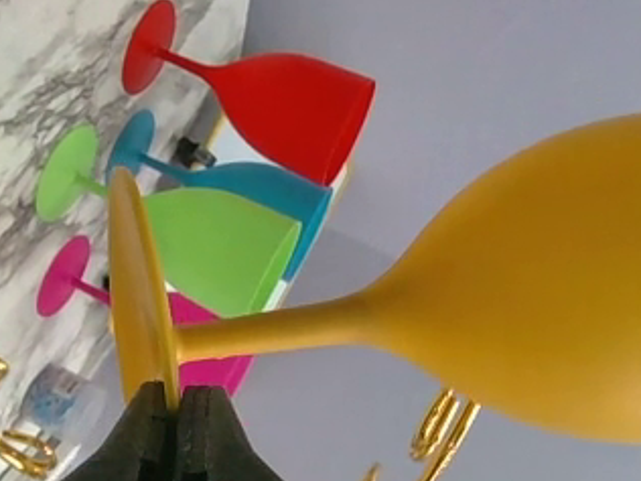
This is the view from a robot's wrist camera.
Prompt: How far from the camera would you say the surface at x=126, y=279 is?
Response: 164 mm

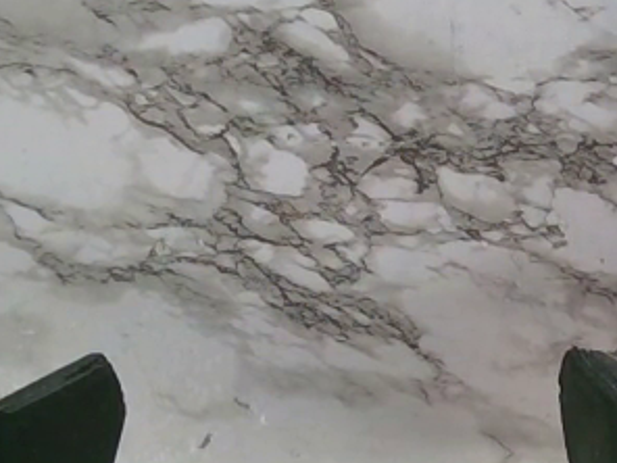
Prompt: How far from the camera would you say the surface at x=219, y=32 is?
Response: 374 mm

